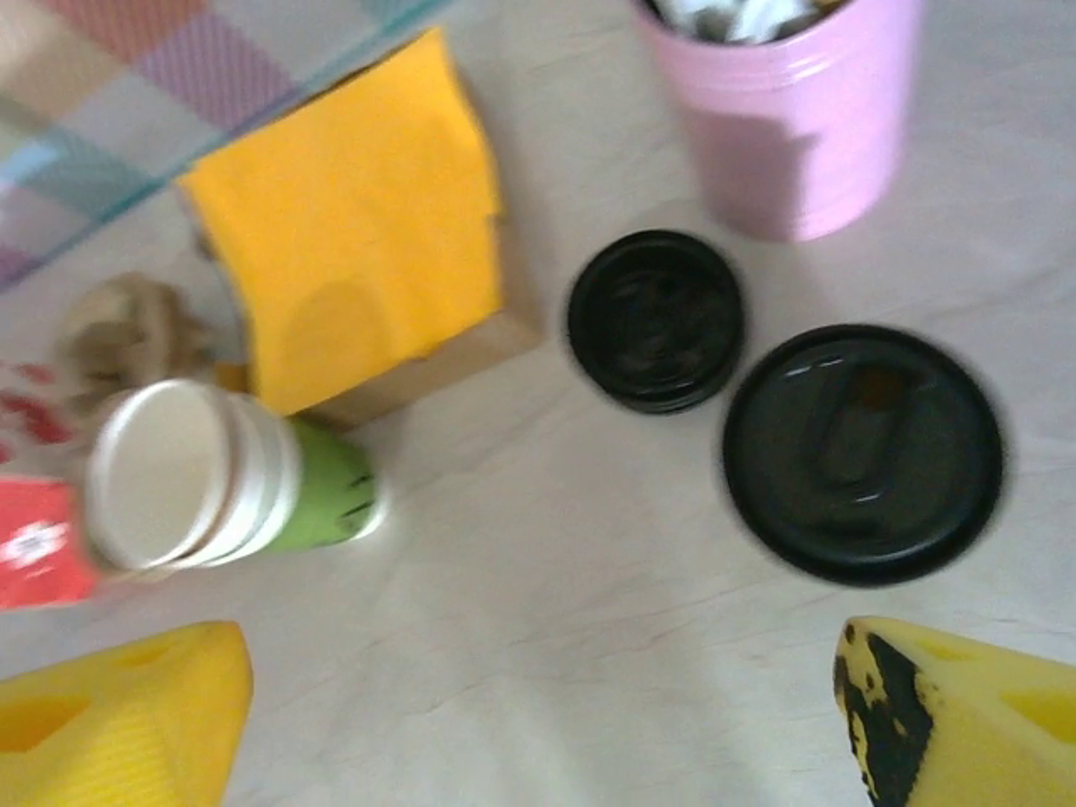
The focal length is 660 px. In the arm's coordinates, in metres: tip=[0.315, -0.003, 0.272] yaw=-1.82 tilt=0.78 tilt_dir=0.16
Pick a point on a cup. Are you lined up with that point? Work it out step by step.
Cup: at (794, 121)
Spot straight below the gripper: (732, 592)
Offset right in the image ~ 0.049 m
Offset up in the image ~ 0.178 m
Image right, in the arm's axes = (cos(yaw), sin(yaw)) = (cos(-1.82), sin(-1.82)) = (-0.247, -0.969)
Image up, in the arm's axes = (-sin(yaw), cos(yaw)) = (0.969, -0.247)
Move = offset right * image right + offset up * image up = 0.049 * (-0.247, -0.969) + 0.178 * (0.969, -0.247) = (0.160, -0.091) m
New position = tip + move = (0.315, -0.003) + (0.160, -0.091) = (0.475, -0.094) m
Length of the move = sqrt(0.160**2 + (-0.091)**2) = 0.184 m
Lined up (within 0.02 m)? 0.184 >= 0.02, so no
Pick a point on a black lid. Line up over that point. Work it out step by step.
Black lid: at (865, 454)
Spot straight below the gripper: (732, 592)
Offset right in the image ~ 0.058 m
Offset up in the image ~ 0.046 m
Image right, in the arm's axes = (cos(yaw), sin(yaw)) = (cos(-1.82), sin(-1.82)) = (-0.247, -0.969)
Image up, in the arm's axes = (-sin(yaw), cos(yaw)) = (0.969, -0.247)
Move = offset right * image right + offset up * image up = 0.058 * (-0.247, -0.969) + 0.046 * (0.969, -0.247) = (0.030, -0.068) m
New position = tip + move = (0.315, -0.003) + (0.030, -0.068) = (0.345, -0.071) m
Length of the move = sqrt(0.030**2 + (-0.068)**2) = 0.074 m
Already lined up (within 0.02 m)? 0.074 >= 0.02, so no
